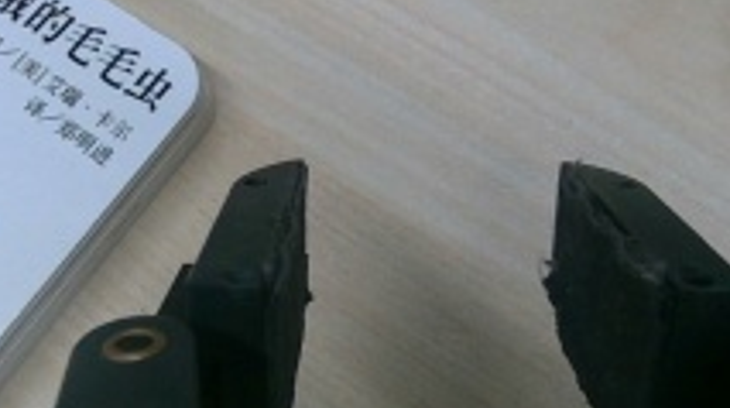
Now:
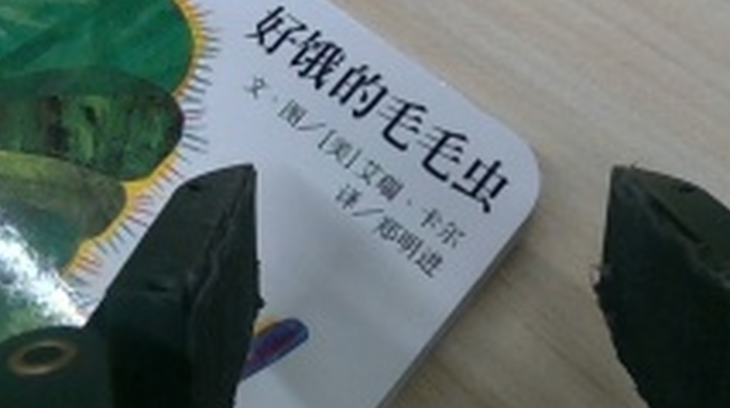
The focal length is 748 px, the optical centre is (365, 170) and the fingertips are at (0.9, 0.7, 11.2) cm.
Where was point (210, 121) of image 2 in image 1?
out of view
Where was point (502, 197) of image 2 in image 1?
[166, 97]
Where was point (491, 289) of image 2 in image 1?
[171, 182]
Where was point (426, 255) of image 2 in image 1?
[99, 149]
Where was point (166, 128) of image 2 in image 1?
out of view
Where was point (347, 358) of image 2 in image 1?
[28, 240]
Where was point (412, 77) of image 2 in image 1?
[95, 6]
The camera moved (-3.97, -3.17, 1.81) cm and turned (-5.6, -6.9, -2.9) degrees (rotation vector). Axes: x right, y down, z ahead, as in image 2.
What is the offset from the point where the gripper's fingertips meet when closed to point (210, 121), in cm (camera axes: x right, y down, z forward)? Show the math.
In image 1: out of view, so can't triangulate
Depth by eye ~ 12.9 cm
Right of the camera = (x - centre x) * depth / focal length = (210 - 365) * 12.9 / 748 = -2.7 cm
Down from the camera = (y - centre y) * depth / focal length = (121 - 170) * 12.9 / 748 = -0.8 cm
Offset = (right, down, depth) - fingertips = (-2.7, -0.8, 12.9) - (0.9, 0.7, 11.2) = (-3.6, -1.5, 1.7) cm
Between the fingers? no
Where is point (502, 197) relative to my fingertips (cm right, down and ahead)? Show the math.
In image 1: (166, 97)
Lens distortion: small
With the camera's turn undone = (166, 97) rotated by (5.6, 6.9, 2.9) degrees = (263, 17)
Parallax in x = 263 - 502 = -239 px
Pixels from centre = 263 - 365 = -102 px
Depth = (focal length * move right - pixels from centre * move ahead) / parallax = (748 * (-3.97) - (-102) * 1.81) / (-239) = (-2969.56 - (-184.62)) / (-239) = -2784.94 / (-239) = 11.7 cm
Right of the camera = (x - centre x) * depth / focal length = (502 - 365) * 11.7 / 748 = 2.1 cm
Down from the camera = (y - centre y) * depth / focal length = (197 - 170) * 11.7 / 748 = 0.4 cm
Offset = (right, down, depth) - fingertips = (2.1, 0.4, 11.7) - (0.9, 0.7, 11.2) = (1.2, -0.3, 0.5) cm
Between the fingers? yes
